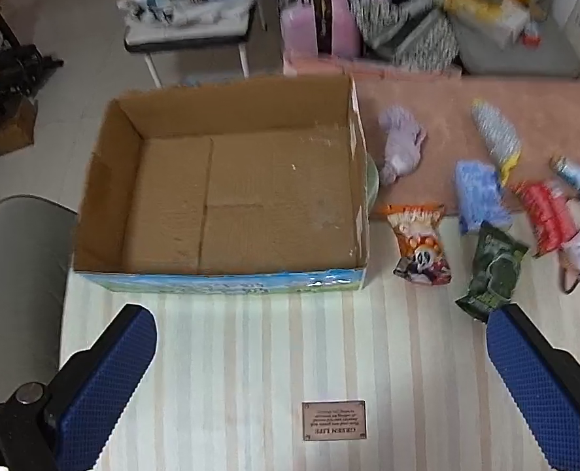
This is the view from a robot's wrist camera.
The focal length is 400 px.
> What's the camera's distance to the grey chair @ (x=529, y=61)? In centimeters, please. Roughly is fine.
Its depth is about 93 cm.
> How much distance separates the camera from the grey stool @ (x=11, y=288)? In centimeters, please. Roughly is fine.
Estimated at 48 cm.
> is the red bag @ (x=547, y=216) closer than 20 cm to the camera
no
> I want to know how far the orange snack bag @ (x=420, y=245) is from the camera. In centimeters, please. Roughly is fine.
I'd estimate 47 cm.
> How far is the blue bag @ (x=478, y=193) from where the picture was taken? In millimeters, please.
I'd estimate 484 mm.
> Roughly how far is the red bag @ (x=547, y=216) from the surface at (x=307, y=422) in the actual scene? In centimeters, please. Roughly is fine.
roughly 41 cm
